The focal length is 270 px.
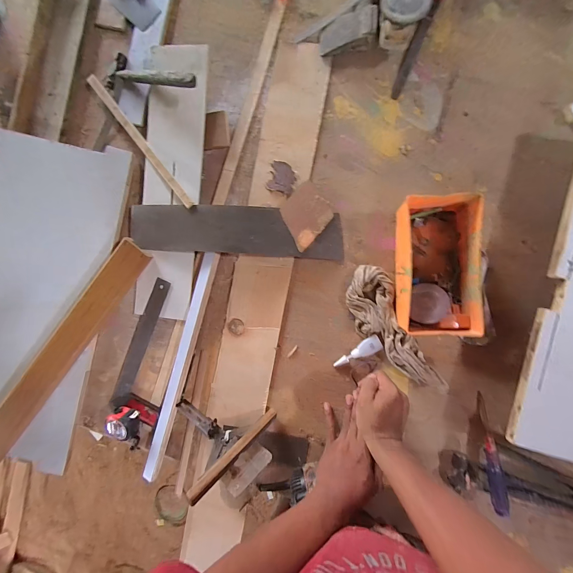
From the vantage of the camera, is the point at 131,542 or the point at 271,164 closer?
the point at 271,164

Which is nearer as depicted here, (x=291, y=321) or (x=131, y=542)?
(x=291, y=321)

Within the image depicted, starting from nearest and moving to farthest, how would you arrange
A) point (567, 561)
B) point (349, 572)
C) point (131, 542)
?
point (349, 572) < point (567, 561) < point (131, 542)

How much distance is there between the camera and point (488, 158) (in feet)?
1.76

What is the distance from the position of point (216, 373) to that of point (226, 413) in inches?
3.62

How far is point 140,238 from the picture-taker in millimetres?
604

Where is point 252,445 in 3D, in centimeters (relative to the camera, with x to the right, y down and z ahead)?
(-6.3, 29.6, 51.2)

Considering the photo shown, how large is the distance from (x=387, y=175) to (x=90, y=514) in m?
2.03

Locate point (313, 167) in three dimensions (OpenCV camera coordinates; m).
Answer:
(0.055, -0.245, 0.569)

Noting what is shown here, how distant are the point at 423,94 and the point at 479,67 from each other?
0.12 metres

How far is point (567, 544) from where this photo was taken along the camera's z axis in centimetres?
49.6

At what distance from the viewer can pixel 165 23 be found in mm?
606

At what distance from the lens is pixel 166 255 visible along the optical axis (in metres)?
0.59

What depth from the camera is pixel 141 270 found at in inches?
23.34

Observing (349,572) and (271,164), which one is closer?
(349,572)

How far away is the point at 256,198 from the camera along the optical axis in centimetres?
57.8

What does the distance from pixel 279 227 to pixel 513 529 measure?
0.73 metres

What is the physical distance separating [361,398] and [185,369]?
36.2cm

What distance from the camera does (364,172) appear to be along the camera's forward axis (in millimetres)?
557

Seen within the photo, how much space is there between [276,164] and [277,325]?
33.7 centimetres

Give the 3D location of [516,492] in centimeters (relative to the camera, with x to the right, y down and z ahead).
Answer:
(42.4, 37.9, 50.7)

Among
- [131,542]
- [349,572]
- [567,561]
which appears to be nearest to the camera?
[349,572]

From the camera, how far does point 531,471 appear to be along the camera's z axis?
1.656 ft
